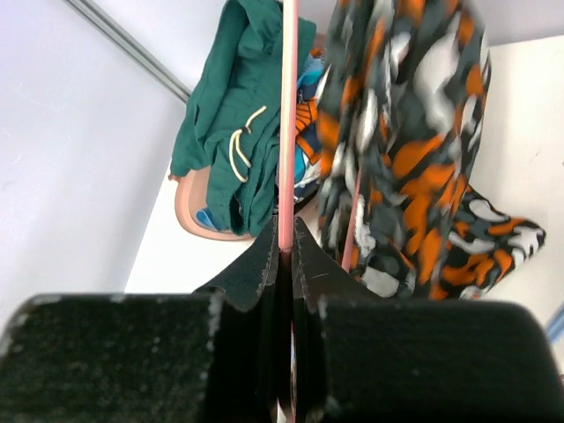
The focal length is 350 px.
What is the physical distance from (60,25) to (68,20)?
2.1cm

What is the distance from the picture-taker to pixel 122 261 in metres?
0.814

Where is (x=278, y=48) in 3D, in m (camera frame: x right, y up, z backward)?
(-0.009, 0.207, -0.465)

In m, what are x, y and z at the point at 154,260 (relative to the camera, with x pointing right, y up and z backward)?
(-0.316, -0.146, -0.814)

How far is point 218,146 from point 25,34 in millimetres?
422

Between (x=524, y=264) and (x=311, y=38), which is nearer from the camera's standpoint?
(x=524, y=264)

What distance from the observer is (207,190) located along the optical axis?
2.118ft

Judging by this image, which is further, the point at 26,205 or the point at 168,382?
the point at 26,205

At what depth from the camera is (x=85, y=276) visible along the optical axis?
739mm

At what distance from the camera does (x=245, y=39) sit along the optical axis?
0.462 metres

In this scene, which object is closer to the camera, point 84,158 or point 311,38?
point 311,38

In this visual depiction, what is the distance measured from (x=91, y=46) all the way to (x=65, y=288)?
52.4cm

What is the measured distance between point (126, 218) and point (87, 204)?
100 mm

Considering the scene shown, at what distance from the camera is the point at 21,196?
630mm

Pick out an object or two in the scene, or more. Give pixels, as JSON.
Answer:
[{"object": "camouflage shorts", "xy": [405, 150]}]

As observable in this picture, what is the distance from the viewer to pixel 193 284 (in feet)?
2.373

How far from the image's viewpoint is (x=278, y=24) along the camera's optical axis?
431mm

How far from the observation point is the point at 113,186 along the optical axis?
789 millimetres
